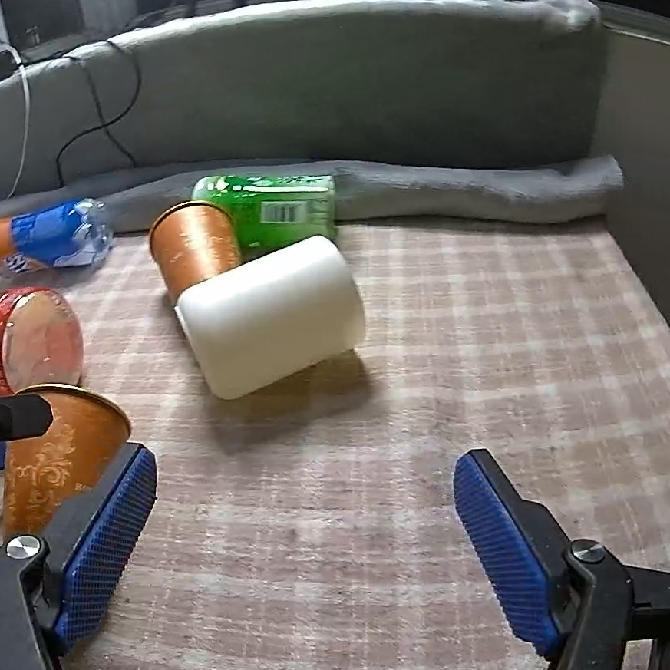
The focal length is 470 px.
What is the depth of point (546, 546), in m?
0.074
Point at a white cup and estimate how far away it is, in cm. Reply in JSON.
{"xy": [287, 310], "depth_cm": 25.4}
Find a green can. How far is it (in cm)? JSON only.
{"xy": [274, 212], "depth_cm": 36.9}
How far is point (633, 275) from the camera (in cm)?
31.8
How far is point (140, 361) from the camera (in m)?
0.325
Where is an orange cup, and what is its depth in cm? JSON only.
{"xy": [193, 244], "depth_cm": 32.0}
